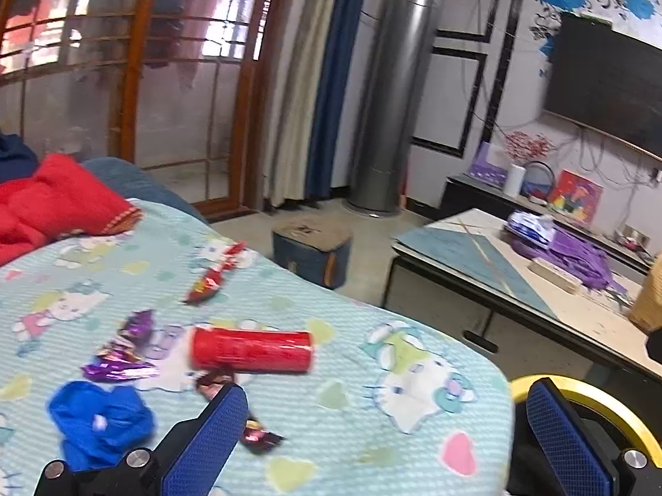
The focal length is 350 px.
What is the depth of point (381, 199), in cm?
238.4
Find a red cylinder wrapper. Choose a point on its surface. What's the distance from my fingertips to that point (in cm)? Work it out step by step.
Where the fingertips would meet: pixel (382, 384), depth ≈ 13.1 cm
Red cylinder wrapper: pixel (238, 350), depth ≈ 23.8 cm
Ahead = object depth - fingertip depth = 23.8 - 13.1 = 10.7 cm
Right of the fingertips ≈ -10.7 cm
Down from the fingertips ≈ 0.7 cm
Distance = √(ahead² + right² + down²) = √(10.7² + (-10.7)² + 0.7²) = 15.1 cm
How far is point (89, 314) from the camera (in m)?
0.24
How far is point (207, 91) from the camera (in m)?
1.52
